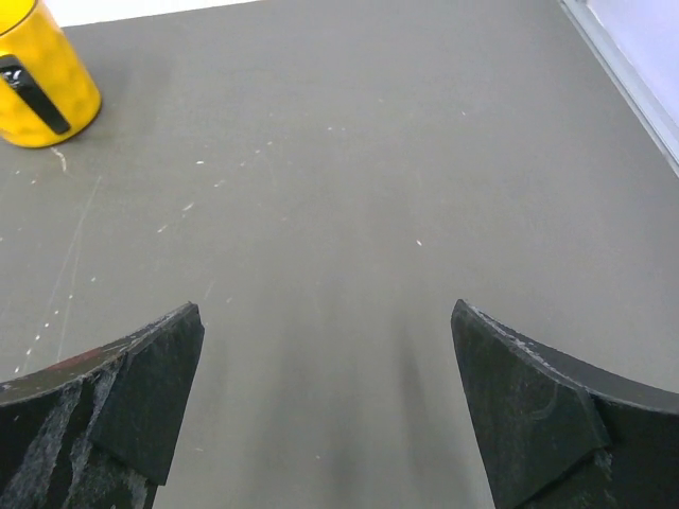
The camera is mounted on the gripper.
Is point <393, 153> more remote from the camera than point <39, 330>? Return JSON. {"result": true}
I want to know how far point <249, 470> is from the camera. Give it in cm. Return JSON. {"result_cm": 19.5}
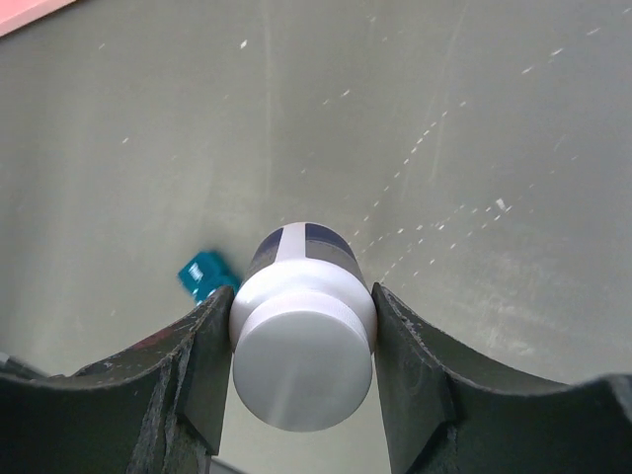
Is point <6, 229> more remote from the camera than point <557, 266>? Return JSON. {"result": true}
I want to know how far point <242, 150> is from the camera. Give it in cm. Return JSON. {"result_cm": 36.9}
